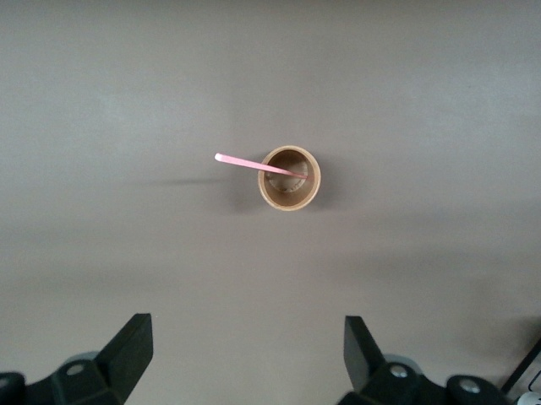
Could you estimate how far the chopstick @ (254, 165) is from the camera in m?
0.406

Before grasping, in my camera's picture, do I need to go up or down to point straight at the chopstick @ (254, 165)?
up

